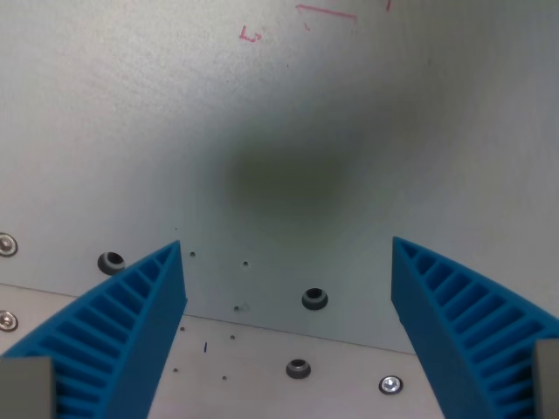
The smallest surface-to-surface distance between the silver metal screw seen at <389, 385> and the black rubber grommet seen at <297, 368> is 52 mm.
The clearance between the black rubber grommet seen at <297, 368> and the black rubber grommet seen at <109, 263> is 136 mm.
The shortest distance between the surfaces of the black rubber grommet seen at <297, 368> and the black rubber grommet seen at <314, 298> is 42 mm.
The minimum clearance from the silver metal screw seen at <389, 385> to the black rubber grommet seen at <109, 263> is 201 mm.
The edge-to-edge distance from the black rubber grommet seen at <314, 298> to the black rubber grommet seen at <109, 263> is 123 mm.
